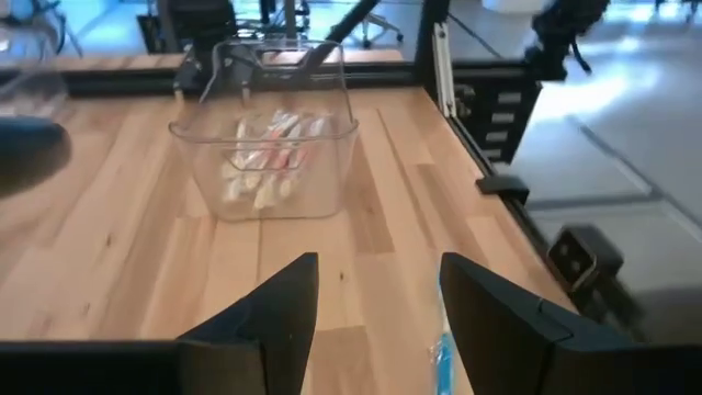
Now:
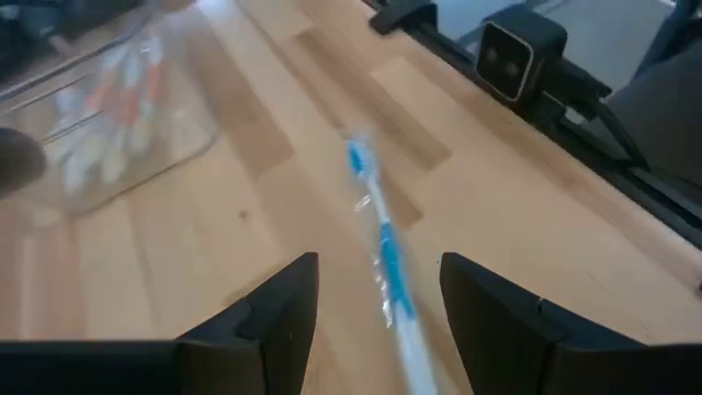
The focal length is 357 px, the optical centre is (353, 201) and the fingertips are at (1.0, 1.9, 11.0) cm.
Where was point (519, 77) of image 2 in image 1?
[579, 273]
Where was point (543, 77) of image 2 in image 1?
[597, 282]
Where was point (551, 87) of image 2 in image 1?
[601, 291]
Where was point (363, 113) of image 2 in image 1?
[453, 245]
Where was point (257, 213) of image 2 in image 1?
[352, 280]
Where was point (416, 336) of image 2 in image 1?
out of view
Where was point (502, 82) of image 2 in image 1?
[566, 272]
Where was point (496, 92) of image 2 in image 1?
[559, 275]
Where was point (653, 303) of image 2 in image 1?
out of view
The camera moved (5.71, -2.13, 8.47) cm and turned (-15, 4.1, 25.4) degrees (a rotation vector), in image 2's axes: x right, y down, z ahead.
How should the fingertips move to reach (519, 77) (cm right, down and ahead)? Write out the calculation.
Same point in image 1: (579, 273)
Lens distortion: small, but there's too little parallax to triangulate reliably
Depth by eye ≈ 22.5 cm
Right of the camera ≈ 10.6 cm
Down from the camera ≈ -7.9 cm
Offset = (right, down, depth) - fingertips = (10.6, -7.9, 22.5) - (1.0, 1.9, 11.0) = (9.6, -9.8, 11.5) cm
Would the fingertips close on that exact spot? no
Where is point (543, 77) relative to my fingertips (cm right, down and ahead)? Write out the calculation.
Same point in image 1: (597, 282)
Lens distortion: small, but there's too little parallax to triangulate reliably
Depth by eye ≈ 22.2 cm
Right of the camera ≈ 12.0 cm
Down from the camera ≈ -7.8 cm
Offset = (right, down, depth) - fingertips = (12.0, -7.8, 22.2) - (1.0, 1.9, 11.0) = (11.0, -9.7, 11.2) cm
Would the fingertips close on that exact spot? no
